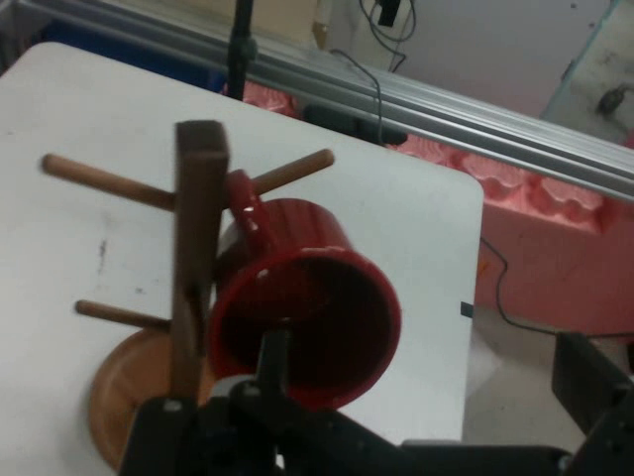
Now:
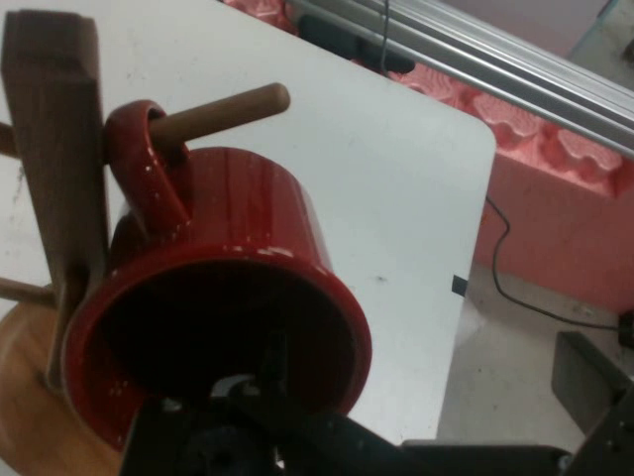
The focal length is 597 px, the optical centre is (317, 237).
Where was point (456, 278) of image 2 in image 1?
[463, 303]
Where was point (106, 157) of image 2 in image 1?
[225, 204]
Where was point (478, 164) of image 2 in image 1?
[470, 210]
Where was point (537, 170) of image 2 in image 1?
[527, 215]
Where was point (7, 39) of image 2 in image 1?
[177, 139]
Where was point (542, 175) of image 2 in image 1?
[532, 220]
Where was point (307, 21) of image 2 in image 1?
[312, 109]
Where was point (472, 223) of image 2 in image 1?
[471, 258]
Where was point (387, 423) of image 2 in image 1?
[419, 426]
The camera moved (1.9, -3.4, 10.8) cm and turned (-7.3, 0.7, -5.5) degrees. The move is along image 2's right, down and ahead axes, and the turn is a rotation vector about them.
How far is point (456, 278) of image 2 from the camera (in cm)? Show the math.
Same point in image 1: (463, 303)
Lens distortion: small
Without the rotation = (463, 303) rotated by (7.3, -0.7, 5.5) degrees = (451, 240)
Disparity in y = 240 - 278 = -38 px
Pixels from centre = 240 - 237 = 3 px
Depth = (focal length * move down - pixels from centre * move ahead) / disparity = (597 * (-3.4) - 3 * 10.8) / (-38) = (-2029.8 - 32.4) / (-38) = -2062.2 / (-38) = 54.3 cm
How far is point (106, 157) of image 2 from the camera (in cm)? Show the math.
Same point in image 1: (225, 204)
Lens distortion: small
Without the rotation = (225, 204) rotated by (7.3, -0.7, 5.5) degrees = (223, 117)
Disparity in x = 223 - 106 = 117 px
Pixels from centre = 223 - 317 = -94 px
Depth = (focal length * move right - pixels from centre * move ahead) / disparity = (597 * 1.9 - (-94) * 10.8) / 117 = (1134.3 - (-1015.2)) / 117 = 2149.5 / 117 = 18.4 cm
